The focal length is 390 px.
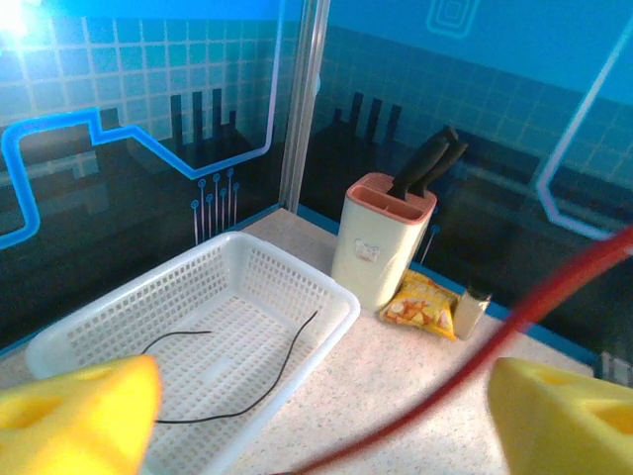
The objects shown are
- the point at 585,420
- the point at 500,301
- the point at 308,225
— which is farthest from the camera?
the point at 308,225

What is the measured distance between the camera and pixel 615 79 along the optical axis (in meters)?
0.543

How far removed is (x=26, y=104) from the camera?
436mm

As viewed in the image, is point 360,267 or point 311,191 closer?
point 360,267

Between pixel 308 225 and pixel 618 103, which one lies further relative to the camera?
pixel 308 225

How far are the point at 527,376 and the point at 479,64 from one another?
676mm

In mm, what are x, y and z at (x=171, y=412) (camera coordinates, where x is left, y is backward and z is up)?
(183, -482, -221)

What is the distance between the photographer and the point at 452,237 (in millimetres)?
782

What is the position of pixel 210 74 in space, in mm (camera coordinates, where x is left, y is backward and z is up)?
(175, -631, 267)

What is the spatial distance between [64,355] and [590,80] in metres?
0.796

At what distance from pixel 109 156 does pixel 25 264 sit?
18.3cm

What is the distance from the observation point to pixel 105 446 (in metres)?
0.073

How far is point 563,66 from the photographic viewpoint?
1.871 ft

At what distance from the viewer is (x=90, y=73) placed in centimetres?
47.8

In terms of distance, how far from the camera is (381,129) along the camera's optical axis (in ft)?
2.550

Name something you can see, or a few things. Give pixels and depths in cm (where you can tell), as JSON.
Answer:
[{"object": "white basket", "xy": [99, 327], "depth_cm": 48.5}, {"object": "thin black wire", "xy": [289, 353]}, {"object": "knife block", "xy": [381, 247], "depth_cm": 61.7}]

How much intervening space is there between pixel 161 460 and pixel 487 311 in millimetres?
616

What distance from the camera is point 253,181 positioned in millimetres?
856
